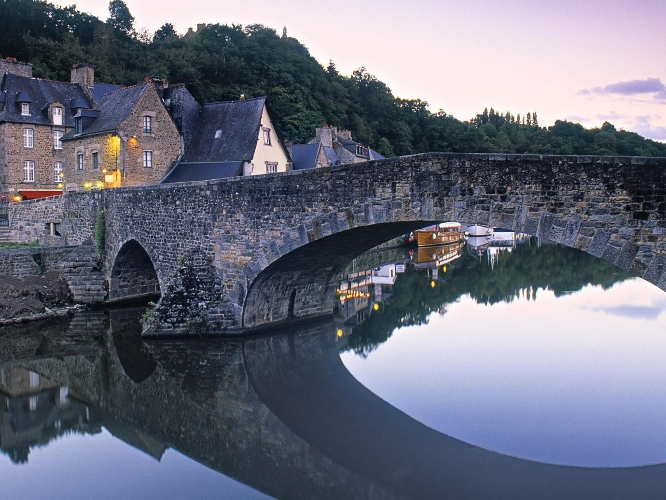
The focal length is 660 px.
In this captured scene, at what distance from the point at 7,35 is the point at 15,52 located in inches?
73.4

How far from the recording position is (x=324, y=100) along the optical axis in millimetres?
50372

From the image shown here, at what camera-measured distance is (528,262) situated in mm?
33310

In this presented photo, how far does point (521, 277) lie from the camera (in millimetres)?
27612

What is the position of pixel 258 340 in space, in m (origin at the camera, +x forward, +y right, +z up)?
(13.98, -1.59, -1.92)

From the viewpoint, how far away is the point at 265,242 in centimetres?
1270

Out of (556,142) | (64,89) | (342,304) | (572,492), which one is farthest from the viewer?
(556,142)

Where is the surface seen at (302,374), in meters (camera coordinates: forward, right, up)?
(12.68, -0.59, -2.39)

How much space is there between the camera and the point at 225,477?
848 cm

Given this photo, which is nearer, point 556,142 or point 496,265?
point 496,265

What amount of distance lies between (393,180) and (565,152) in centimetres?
4269

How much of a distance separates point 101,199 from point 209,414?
9889 millimetres

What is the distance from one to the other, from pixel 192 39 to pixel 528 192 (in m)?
52.4

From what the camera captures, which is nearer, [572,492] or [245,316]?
[572,492]

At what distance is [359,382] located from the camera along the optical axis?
490 inches

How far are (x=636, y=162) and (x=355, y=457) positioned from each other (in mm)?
5267

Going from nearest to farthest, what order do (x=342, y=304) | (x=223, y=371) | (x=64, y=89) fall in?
(x=223, y=371)
(x=342, y=304)
(x=64, y=89)

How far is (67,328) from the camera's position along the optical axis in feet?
51.7

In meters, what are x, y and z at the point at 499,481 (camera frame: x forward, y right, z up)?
(8.27, 2.03, -2.84)

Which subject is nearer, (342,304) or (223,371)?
(223,371)

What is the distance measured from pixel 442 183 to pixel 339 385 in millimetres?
4387

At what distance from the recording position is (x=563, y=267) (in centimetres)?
3127

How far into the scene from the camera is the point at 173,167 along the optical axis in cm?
2431
